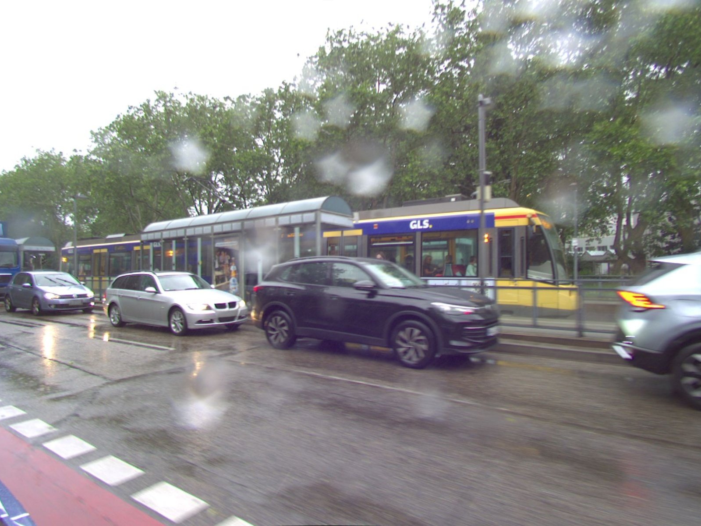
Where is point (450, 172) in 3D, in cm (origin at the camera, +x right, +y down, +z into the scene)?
(653, -579, 2897)

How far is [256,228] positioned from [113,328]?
4.48 metres

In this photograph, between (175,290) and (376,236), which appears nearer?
(175,290)

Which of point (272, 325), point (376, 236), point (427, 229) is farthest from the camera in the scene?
point (376, 236)

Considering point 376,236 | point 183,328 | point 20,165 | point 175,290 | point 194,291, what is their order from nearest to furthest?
1. point 183,328
2. point 194,291
3. point 175,290
4. point 376,236
5. point 20,165

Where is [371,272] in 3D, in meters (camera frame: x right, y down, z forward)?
(0.33, 0.16, 6.97)

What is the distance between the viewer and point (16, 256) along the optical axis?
18.9 meters

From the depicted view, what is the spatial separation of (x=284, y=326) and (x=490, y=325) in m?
3.50

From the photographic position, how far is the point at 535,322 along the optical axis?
970 cm

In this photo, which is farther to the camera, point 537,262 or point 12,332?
point 537,262

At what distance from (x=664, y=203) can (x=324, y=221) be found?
69.0ft

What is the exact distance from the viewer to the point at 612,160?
25162 mm

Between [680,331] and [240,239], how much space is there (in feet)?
34.0

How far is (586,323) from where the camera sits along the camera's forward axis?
7548mm

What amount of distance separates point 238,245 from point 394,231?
4.58 m

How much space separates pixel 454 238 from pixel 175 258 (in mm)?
9271

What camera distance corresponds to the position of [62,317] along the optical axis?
13889mm

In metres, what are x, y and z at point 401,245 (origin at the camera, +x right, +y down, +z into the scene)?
(1.49, -0.48, 12.81)

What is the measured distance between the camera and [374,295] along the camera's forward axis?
22.1 ft

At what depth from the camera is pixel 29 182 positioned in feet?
218

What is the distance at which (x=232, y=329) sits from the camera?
31.6ft

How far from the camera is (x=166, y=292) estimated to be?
395 inches

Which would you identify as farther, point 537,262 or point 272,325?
point 537,262
